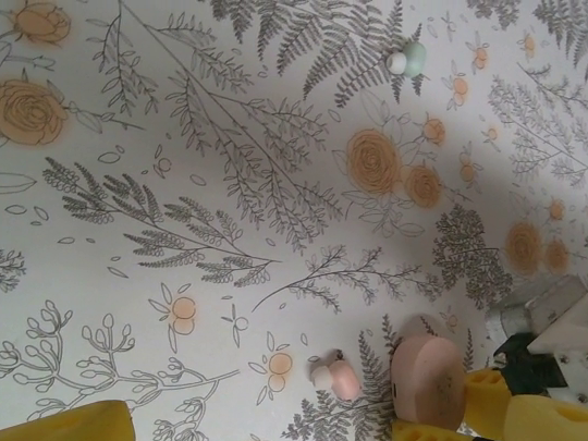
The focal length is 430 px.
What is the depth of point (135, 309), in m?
0.189
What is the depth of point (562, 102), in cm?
35.3
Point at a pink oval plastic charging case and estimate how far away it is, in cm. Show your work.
Pixel: (427, 362)
Edges: (391, 382), (464, 382)
Apparent span = 464 − 391 = 73 px
True span ≈ 4.4 cm
Depth = focal length × true span ÷ apparent span = 430 × 4.4 ÷ 73 = 25.9 cm
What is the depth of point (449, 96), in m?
0.289
